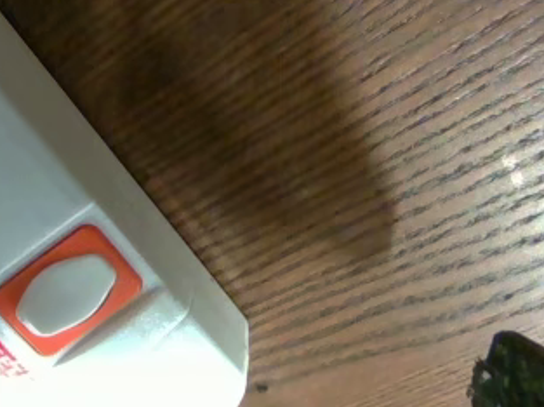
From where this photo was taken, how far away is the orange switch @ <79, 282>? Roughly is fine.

9 cm.

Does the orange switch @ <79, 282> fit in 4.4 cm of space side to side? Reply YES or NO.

YES.

